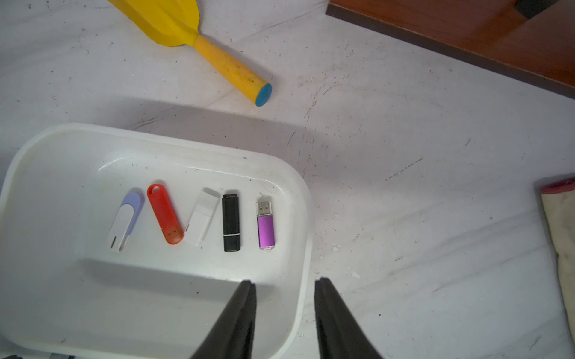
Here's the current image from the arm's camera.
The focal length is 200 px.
Left or right of the claw is the purple flash drive located at <264, 205>?
Answer:
Left.
Please estimate the fingertips' distance from the yellow scoop located at <168, 19>. (in centimeters)
Answer:
29.1 cm.
How far left or right of the fingertips is the glossy black flash drive located at <230, 201> (centimeters)?
Answer:
Left 6.0 cm.
